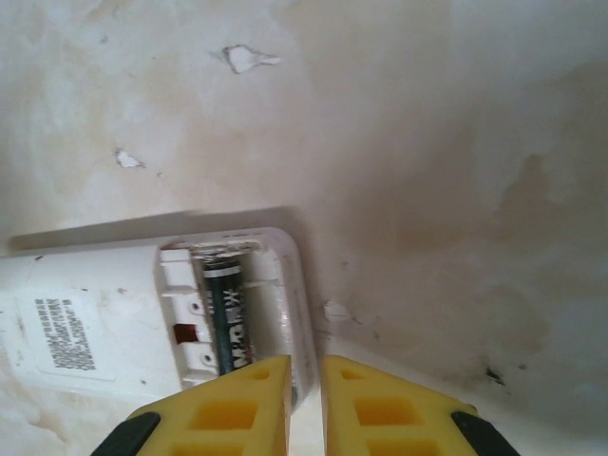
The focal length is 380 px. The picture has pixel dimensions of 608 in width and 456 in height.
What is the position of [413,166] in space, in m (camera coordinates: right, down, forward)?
(0.026, -0.015, 0.088)

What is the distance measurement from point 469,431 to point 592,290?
0.045m

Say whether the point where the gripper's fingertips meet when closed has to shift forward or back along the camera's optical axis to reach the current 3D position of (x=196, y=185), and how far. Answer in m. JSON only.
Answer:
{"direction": "forward", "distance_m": 0.019}

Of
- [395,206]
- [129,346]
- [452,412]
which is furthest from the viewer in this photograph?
[129,346]

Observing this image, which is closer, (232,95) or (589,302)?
(589,302)

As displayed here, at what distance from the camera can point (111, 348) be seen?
0.115 metres

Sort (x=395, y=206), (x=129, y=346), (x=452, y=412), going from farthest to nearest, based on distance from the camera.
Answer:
(x=129, y=346) → (x=395, y=206) → (x=452, y=412)

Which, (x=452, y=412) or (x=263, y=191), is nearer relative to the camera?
(x=452, y=412)

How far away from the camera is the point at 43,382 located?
135 mm

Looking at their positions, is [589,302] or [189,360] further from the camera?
[189,360]

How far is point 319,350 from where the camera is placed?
108mm

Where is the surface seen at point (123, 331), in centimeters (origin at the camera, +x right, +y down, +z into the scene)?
(-5.4, 3.0, 11.1)

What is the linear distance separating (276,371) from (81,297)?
0.074 m

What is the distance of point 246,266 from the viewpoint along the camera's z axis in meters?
0.104

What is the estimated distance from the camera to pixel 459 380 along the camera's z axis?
0.094 m

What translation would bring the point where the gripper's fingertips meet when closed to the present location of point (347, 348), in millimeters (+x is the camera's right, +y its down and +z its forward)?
(11, -3, 11)

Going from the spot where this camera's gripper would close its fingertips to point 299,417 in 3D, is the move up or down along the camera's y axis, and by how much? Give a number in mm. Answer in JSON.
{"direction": "down", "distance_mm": 22}

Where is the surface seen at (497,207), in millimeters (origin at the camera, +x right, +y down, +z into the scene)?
(43, -5, 83)

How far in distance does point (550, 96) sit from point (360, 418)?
0.074 metres

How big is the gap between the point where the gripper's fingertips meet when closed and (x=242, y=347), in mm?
21

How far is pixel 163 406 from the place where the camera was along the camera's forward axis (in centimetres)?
6.6

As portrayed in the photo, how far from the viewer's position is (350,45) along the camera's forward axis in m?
0.087

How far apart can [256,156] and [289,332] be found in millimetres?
49

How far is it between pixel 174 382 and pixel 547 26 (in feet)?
0.409

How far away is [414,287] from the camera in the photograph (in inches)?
3.68

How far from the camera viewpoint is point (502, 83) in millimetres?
77
